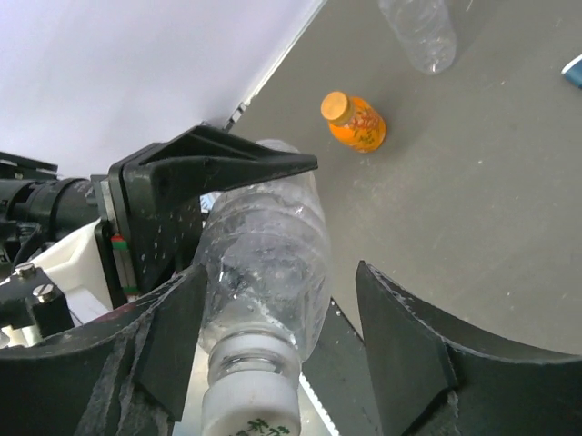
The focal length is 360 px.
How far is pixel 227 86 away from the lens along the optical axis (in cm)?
74.9

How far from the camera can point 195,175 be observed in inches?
6.46

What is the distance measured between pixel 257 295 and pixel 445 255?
1.323ft

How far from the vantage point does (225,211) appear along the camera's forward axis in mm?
180

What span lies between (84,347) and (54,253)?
8.8cm

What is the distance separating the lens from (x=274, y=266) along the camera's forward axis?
0.143 m

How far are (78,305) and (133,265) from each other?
0.117ft

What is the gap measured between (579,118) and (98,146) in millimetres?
765

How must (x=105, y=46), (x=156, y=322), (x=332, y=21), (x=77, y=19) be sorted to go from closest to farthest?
(x=156, y=322), (x=77, y=19), (x=105, y=46), (x=332, y=21)

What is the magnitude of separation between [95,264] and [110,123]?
2.035ft

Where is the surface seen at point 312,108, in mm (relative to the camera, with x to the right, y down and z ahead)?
(38, -198, 626)

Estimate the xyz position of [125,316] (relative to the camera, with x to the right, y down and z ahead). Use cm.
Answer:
(-4.1, 2.4, 8.8)

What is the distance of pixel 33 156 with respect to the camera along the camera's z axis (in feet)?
2.086

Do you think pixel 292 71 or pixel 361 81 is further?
pixel 292 71

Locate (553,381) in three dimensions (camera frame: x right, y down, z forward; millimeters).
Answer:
(34, 21, 45)

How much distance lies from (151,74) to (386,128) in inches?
16.97

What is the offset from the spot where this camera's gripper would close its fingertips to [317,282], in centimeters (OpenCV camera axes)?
(1.5, 0.6, 0.2)

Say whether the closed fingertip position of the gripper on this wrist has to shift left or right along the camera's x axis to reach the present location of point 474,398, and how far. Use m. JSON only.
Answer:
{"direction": "right", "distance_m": 0.034}

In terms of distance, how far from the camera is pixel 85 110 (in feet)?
2.056

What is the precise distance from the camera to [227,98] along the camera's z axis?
77.1 cm

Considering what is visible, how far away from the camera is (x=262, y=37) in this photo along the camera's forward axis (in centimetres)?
70.8

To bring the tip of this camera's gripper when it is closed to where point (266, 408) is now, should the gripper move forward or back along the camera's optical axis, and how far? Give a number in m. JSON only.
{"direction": "back", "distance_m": 0.047}

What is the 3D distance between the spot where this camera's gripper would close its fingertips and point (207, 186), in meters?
0.057

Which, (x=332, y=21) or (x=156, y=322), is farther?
(x=332, y=21)

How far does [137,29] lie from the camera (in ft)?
1.890

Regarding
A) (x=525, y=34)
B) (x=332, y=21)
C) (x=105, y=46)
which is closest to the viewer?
(x=525, y=34)

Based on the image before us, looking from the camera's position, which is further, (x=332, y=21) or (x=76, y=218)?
(x=332, y=21)
